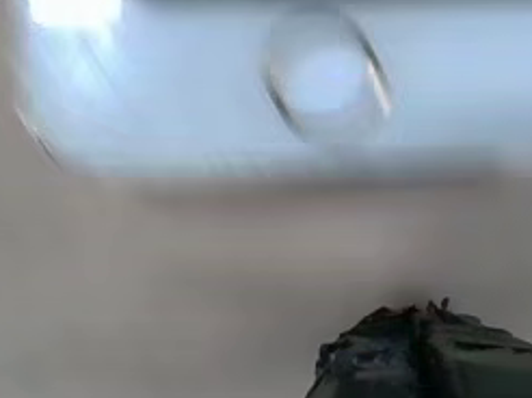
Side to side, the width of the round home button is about 1.1 cm.
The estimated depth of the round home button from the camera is 8.5 cm.
